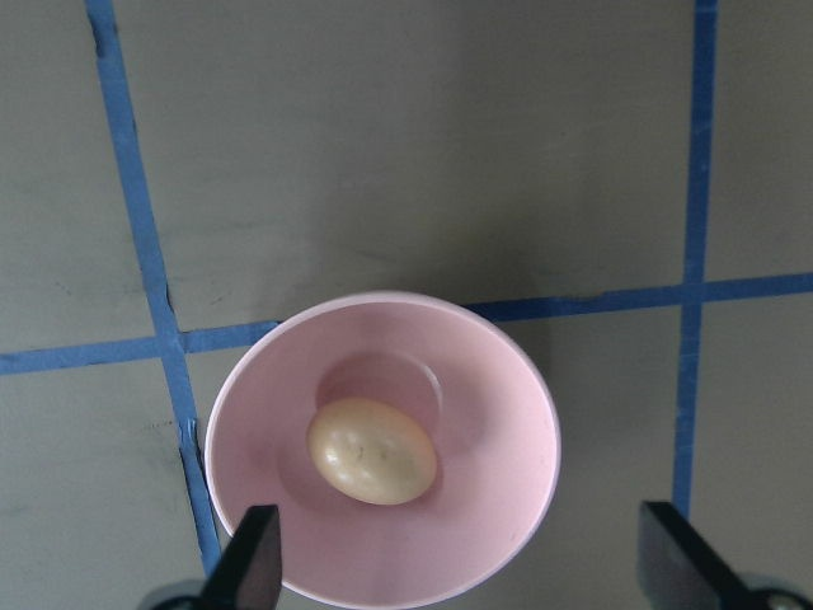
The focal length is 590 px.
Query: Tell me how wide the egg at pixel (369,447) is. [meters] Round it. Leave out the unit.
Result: 0.04
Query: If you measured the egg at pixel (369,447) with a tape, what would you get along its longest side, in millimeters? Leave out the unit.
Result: 58
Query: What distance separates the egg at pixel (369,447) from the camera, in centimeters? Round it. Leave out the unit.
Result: 25
